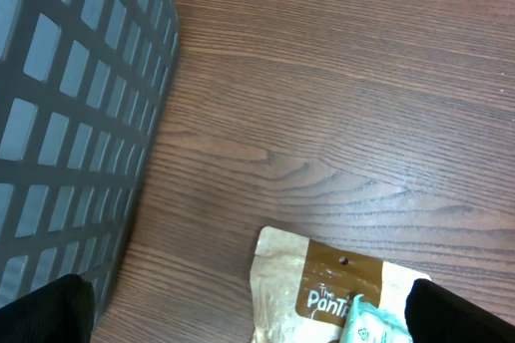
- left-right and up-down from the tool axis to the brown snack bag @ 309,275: Right 5.6 centimetres; down 12.2 centimetres.
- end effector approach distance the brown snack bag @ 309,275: 14.1 centimetres.
